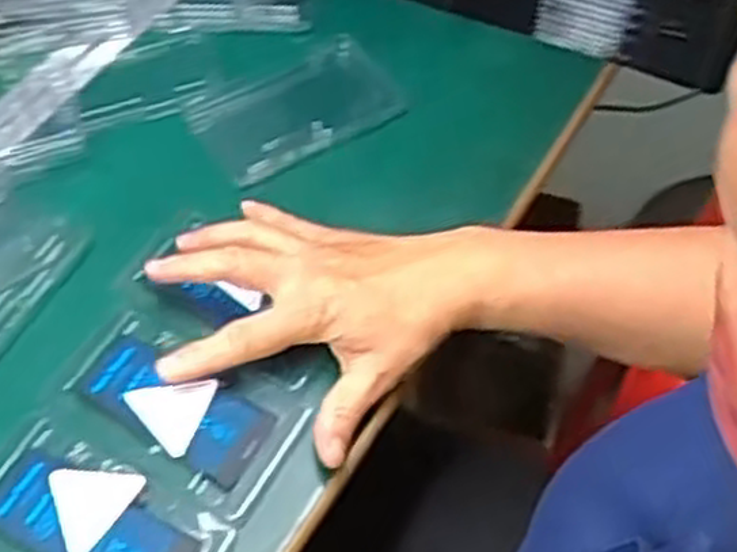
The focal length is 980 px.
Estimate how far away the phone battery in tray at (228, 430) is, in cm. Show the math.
Edges: (107, 331), (288, 453)
Physical span ≈ 11.4 cm
Span in the image = √((288 − 107)² + (453 − 331)²) = 218 px
Depth = focal length × physical span / span in the image = 980 × 11.4 / 218 = 51.2 cm
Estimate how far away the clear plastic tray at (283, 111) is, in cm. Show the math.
Edges: (207, 152), (384, 68)
Physical span ≈ 12.9 cm
Span in the image = √((384 − 207)² + (152 − 68)²) = 196 px
Depth = focal length × physical span / span in the image = 980 × 12.9 / 196 = 64.5 cm
